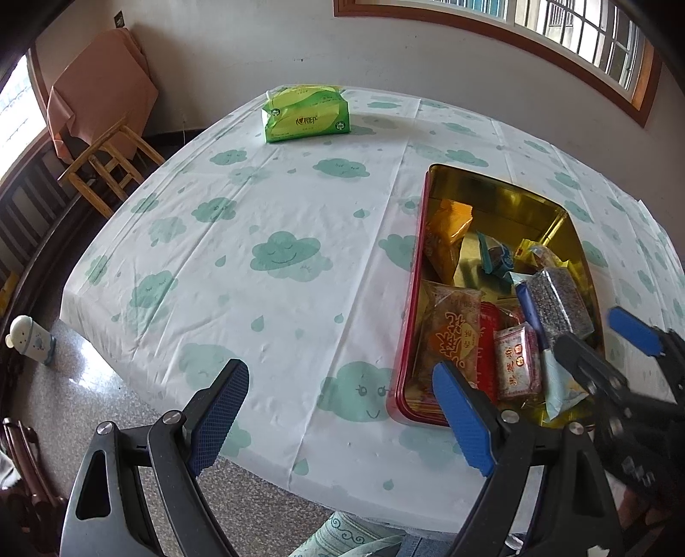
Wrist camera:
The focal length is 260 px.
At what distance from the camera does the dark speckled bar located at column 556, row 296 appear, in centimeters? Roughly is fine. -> Its depth is about 14 cm.
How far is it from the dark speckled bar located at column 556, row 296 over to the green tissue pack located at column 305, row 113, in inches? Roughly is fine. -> It's about 15 in.
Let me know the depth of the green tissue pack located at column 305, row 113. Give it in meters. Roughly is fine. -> Depth: 0.33 m.
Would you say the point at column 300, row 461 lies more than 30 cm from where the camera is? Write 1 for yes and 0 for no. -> 0
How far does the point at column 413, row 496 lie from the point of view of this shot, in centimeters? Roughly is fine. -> 14 cm from the camera.
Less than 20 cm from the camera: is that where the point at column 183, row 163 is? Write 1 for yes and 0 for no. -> 0
